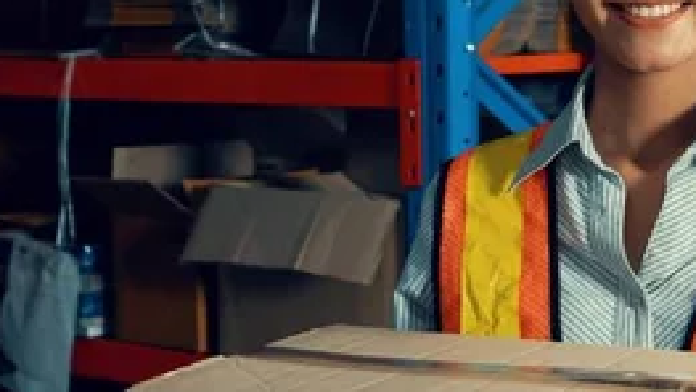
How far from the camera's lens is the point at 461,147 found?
318 cm

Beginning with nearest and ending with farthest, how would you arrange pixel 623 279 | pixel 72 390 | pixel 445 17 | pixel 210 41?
pixel 623 279 → pixel 445 17 → pixel 210 41 → pixel 72 390

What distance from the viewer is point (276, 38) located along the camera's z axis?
3777mm

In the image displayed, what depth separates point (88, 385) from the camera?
458 cm

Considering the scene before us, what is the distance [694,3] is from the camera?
170cm

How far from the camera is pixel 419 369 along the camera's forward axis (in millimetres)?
1369

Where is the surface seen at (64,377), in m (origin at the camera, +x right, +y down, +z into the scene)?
(-0.58, 0.37, 3.94)

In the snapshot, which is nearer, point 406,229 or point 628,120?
point 628,120

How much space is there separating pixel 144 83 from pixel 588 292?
2.13 metres

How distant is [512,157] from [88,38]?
2373 mm

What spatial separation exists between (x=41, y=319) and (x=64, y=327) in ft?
0.18

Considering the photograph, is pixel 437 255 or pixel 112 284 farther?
pixel 112 284

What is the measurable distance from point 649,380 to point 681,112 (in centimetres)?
53

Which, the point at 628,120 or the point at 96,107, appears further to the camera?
the point at 96,107

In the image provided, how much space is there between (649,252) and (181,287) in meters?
2.18

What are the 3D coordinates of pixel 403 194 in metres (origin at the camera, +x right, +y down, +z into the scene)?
(0.10, 0.00, 3.59)

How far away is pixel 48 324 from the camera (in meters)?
3.94

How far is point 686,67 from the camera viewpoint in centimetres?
178

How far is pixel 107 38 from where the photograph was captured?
4.00 metres

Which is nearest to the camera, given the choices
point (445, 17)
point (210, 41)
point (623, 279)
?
point (623, 279)

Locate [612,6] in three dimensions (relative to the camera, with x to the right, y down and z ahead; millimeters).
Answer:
(238, -170, 1704)

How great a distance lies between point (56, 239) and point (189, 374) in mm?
2755

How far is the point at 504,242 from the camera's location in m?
1.81
